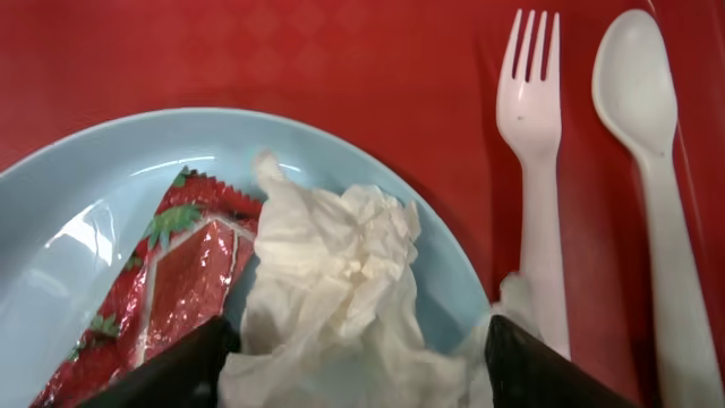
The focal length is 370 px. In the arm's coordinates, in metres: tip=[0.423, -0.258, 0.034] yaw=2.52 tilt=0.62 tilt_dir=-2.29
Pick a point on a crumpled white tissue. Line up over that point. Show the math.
Crumpled white tissue: at (329, 285)
Spot straight below the gripper: (359, 333)
Gap right in the picture ≈ -0.009 m
Gap up in the picture ≈ 0.012 m
Picture right, in the arm's axes = (cos(yaw), sin(yaw)) = (cos(2.52), sin(2.52)) = (-0.813, 0.582)
Picture up, in the arm's axes = (-sin(yaw), cos(yaw)) = (-0.582, -0.813)
Move = gap right × picture right + gap up × picture up = -0.009 × (-0.813, 0.582) + 0.012 × (-0.582, -0.813) = (0.000, -0.015) m
Target = tip + move = (0.423, -0.258) + (0.000, -0.015) = (0.423, -0.273) m
Distance to move = √(0.000² + (-0.015)²) = 0.015 m
Lined up before moving (within 0.02 m)? 0.015 < 0.02, so yes
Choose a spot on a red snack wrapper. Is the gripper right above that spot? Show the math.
Red snack wrapper: at (170, 272)
Spot straight below the gripper: (359, 333)
Gap right in the picture ≈ -0.058 m
Gap up in the picture ≈ 0.015 m
Picture right, in the arm's axes = (cos(yaw), sin(yaw)) = (cos(2.52), sin(2.52)) = (-0.813, 0.582)
Picture up, in the arm's axes = (-sin(yaw), cos(yaw)) = (-0.582, -0.813)
Move = gap right × picture right + gap up × picture up = -0.058 × (-0.813, 0.582) + 0.015 × (-0.582, -0.813) = (0.038, -0.046) m
Target = tip + move = (0.423, -0.258) + (0.038, -0.046) = (0.461, -0.304) m
Distance to move = √(0.038² + (-0.046)²) = 0.060 m
Lined up (within 0.02 m)? 0.060 ≥ 0.02, so no
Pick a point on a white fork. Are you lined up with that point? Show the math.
White fork: at (530, 149)
Spot straight below the gripper: (359, 333)
Gap right in the picture ≈ 0.066 m
Gap up in the picture ≈ 0.062 m
Picture right, in the arm's axes = (cos(yaw), sin(yaw)) = (cos(2.52), sin(2.52)) = (-0.813, 0.582)
Picture up, in the arm's axes = (-sin(yaw), cos(yaw)) = (-0.582, -0.813)
Move = gap right × picture right + gap up × picture up = 0.066 × (-0.813, 0.582) + 0.062 × (-0.582, -0.813) = (-0.090, -0.012) m
Target = tip + move = (0.423, -0.258) + (-0.090, -0.012) = (0.333, -0.270) m
Distance to move = √((-0.090)² + (-0.012)²) = 0.091 m
Lined up (within 0.02 m)? 0.091 ≥ 0.02, so no
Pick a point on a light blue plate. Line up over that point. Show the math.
Light blue plate: at (68, 227)
Spot straight below the gripper: (359, 333)
Gap right in the picture ≈ -0.099 m
Gap up in the picture ≈ 0.029 m
Picture right, in the arm's axes = (cos(yaw), sin(yaw)) = (cos(2.52), sin(2.52)) = (-0.813, 0.582)
Picture up, in the arm's axes = (-sin(yaw), cos(yaw)) = (-0.582, -0.813)
Move = gap right × picture right + gap up × picture up = -0.099 × (-0.813, 0.582) + 0.029 × (-0.582, -0.813) = (0.064, -0.081) m
Target = tip + move = (0.423, -0.258) + (0.064, -0.081) = (0.487, -0.339) m
Distance to move = √(0.064² + (-0.081)²) = 0.103 m
Lined up before moving (within 0.02 m)? 0.103 ≥ 0.02, so no
